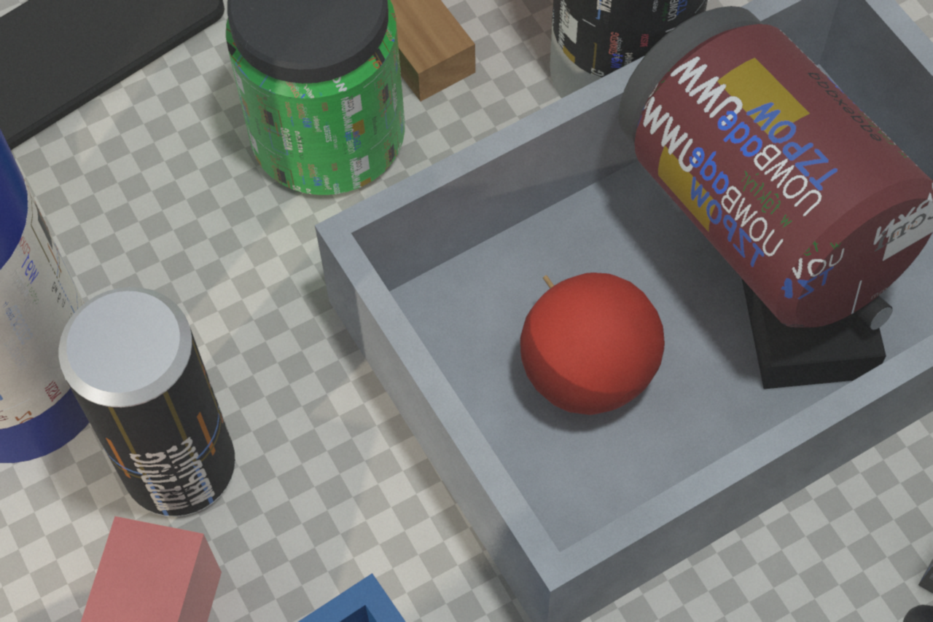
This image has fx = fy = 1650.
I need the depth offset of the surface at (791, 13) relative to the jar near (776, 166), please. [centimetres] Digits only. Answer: 11.1
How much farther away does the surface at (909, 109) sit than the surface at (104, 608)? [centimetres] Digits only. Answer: 12.1
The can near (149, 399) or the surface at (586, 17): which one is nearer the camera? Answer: can near (149, 399)
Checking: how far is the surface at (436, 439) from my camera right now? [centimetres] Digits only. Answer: 73.4
